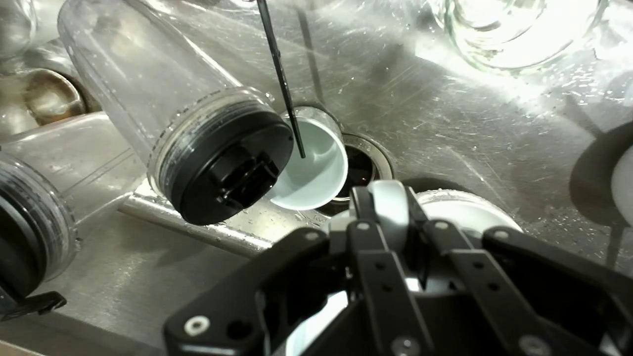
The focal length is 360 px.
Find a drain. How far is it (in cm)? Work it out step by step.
Pixel: (370, 168)
Opposite edges: (335, 214), (374, 144)
Size in pixels = sqrt((374 - 335)^2 + (214 - 144)^2) = 80 px
Physical size ≈ 9.1 cm
Distance = focal length * physical size / size in pixels = 360 * 9.1 / 80 = 41.0 cm
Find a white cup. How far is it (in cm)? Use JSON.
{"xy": [310, 181], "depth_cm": 35.1}
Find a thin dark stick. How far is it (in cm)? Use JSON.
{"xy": [287, 98], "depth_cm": 28.8}
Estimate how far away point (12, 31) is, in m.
0.330
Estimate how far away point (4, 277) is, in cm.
21.4
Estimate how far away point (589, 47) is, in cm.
31.4
